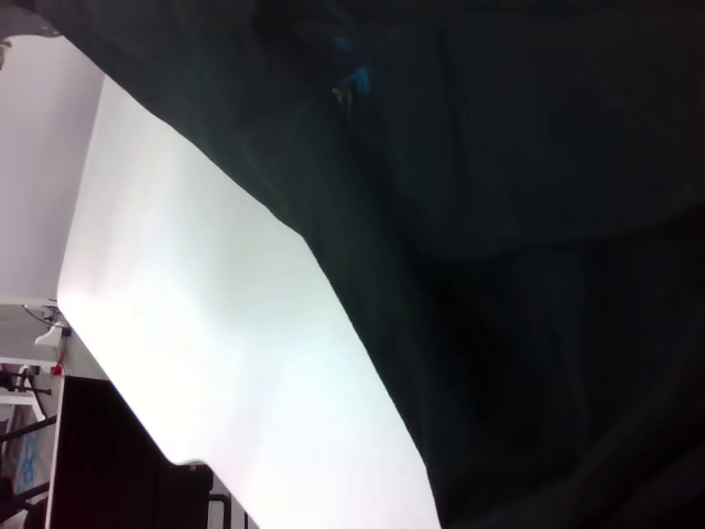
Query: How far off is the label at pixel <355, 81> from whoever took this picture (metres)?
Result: 0.334
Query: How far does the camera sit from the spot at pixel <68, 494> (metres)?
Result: 0.671
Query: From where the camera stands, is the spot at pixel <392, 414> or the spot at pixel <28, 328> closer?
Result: spot at pixel <392, 414>
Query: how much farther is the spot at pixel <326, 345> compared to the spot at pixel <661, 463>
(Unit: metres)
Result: 0.131
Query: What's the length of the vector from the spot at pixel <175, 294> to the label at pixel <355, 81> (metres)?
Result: 0.243
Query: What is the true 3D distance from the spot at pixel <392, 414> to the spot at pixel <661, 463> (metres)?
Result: 0.114
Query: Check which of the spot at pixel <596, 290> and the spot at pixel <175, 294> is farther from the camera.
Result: spot at pixel <175, 294>
